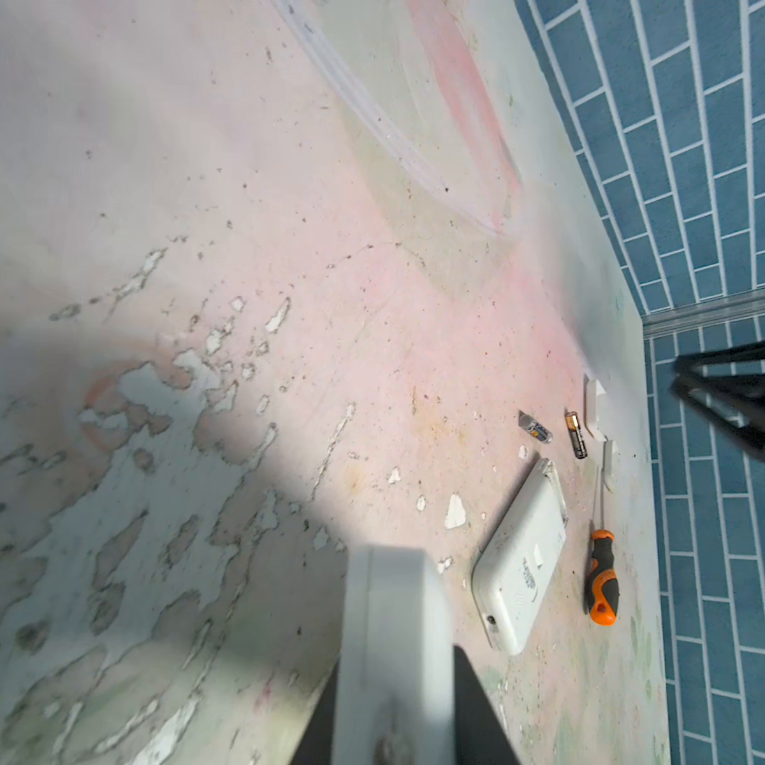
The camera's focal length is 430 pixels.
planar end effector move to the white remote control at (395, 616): right by 0 mm and up by 28 mm
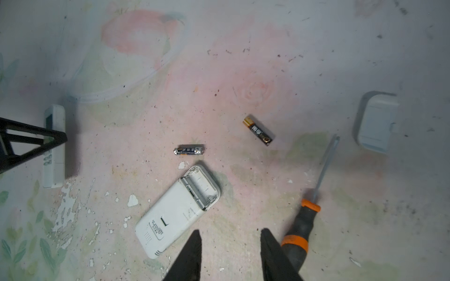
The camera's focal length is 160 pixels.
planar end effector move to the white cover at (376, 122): right by 162 mm and up by 33 mm
